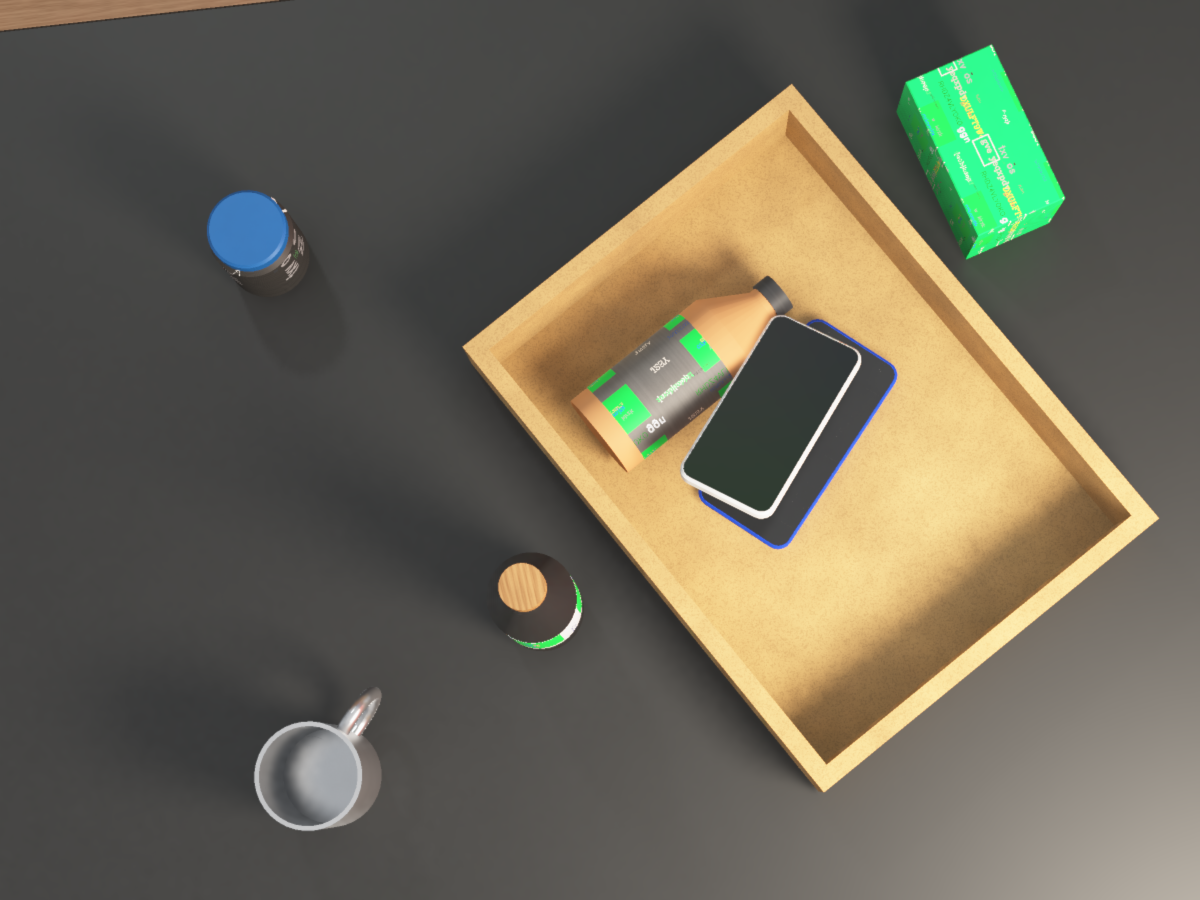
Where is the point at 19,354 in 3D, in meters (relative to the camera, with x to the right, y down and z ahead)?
(-0.430, -0.071, 1.866)

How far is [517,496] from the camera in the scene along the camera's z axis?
184.0 centimetres

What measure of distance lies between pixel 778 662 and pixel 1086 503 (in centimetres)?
25.1

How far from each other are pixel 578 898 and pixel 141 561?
1.317ft

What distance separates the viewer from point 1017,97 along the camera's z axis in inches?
73.42

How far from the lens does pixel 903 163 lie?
73.29 inches

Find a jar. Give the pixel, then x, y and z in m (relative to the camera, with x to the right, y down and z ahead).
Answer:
[258,243], at (-0.239, -0.145, 1.766)

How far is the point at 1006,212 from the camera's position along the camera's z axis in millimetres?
1770

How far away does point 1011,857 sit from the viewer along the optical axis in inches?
70.67

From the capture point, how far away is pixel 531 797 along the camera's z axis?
1812mm

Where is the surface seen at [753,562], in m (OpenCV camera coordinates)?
(0.111, 0.081, 1.825)

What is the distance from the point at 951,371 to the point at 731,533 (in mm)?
200

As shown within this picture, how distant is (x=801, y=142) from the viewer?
183.4 centimetres

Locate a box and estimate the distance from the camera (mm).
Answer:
[979, 151], 1776 mm

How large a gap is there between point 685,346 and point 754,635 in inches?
8.52

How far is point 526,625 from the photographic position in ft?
5.460
